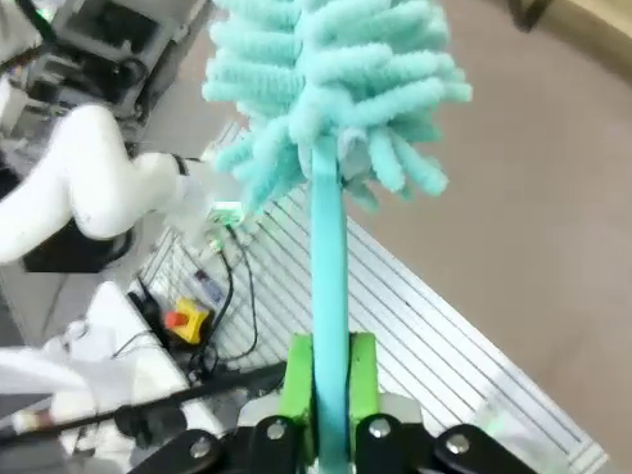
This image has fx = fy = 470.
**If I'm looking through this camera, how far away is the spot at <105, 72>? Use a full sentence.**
The spot at <105, 72> lies at roughly 211.9cm from the camera.

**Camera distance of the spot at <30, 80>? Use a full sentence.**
The spot at <30, 80> is at a depth of 177.9cm.

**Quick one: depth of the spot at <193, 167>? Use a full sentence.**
The scene depth at the spot at <193, 167> is 88.6cm.

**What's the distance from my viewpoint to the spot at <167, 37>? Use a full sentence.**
The distance between the camera and the spot at <167, 37> comes out to 225.0cm.

